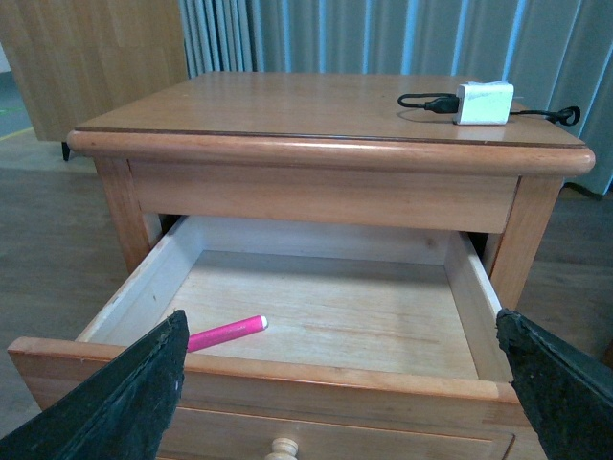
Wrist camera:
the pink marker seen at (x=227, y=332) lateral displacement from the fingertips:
left by 9.1 cm
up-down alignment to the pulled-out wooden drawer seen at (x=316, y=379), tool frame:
down by 12.2 cm
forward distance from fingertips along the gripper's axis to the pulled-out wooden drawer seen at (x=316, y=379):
8.1 cm
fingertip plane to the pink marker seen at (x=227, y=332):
21.3 cm
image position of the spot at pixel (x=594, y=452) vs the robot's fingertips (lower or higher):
lower
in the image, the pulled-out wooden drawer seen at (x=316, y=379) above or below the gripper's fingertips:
below
